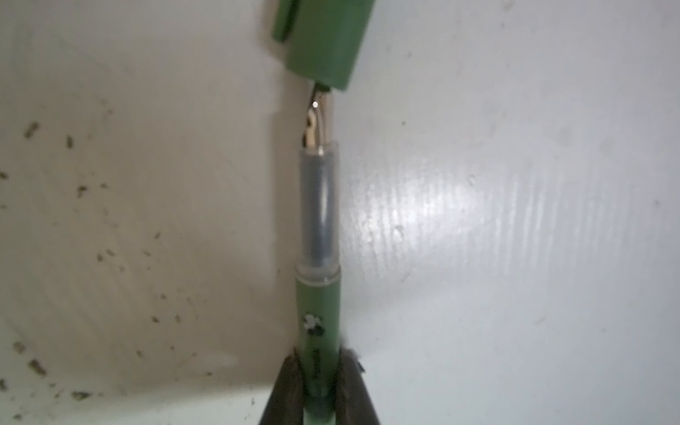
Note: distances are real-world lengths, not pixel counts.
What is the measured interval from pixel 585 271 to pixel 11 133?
0.16 meters

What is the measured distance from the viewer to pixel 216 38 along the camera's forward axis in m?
0.06

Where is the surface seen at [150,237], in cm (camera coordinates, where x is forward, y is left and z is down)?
(7.1, 4.6, 0.6)

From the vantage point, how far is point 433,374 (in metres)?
0.11

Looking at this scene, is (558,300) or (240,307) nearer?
(240,307)

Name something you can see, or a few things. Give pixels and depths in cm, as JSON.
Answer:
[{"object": "short green clip cap", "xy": [330, 6], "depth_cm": 5.3}, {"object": "dark green plastic pen", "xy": [317, 307], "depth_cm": 7.8}]

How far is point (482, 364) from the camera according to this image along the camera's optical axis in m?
0.11

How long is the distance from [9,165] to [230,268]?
5.0 centimetres

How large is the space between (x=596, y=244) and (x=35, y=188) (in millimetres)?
152

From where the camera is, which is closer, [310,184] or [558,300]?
[310,184]

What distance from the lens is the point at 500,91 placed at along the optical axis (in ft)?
0.24

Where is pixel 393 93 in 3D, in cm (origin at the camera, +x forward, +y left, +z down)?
(6.9, -1.2, -2.6)

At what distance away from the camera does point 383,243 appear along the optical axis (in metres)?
0.09

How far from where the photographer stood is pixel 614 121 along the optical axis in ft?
0.28

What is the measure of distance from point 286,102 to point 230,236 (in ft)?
0.11

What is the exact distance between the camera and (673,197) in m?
0.10

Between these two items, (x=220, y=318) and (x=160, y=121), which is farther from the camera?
(x=220, y=318)

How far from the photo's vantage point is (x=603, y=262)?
105 millimetres
